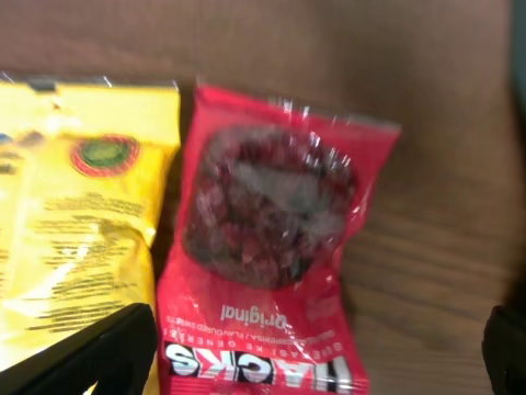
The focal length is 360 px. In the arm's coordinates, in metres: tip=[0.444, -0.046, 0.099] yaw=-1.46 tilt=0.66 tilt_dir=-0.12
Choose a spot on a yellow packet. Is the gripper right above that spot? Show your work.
Yellow packet: at (53, 209)
Spot straight below the gripper: (289, 298)
Gap right in the image ~ -0.103 m
Gap up in the image ~ 0.039 m
Image right, in the arm's axes = (cos(yaw), sin(yaw)) = (cos(-1.46), sin(-1.46)) = (0.111, -0.994)
Image up, in the arm's axes = (-sin(yaw), cos(yaw)) = (0.994, 0.111)
Move = gap right * image right + gap up * image up = -0.103 * (0.111, -0.994) + 0.039 * (0.994, 0.111) = (0.027, 0.107) m
Goal = tip + move = (0.444, -0.046) + (0.027, 0.107) = (0.471, 0.061) m
Length of the move = sqrt(0.027**2 + 0.107**2) = 0.110 m
Lined up (within 0.02 m)? 0.110 >= 0.02, so no
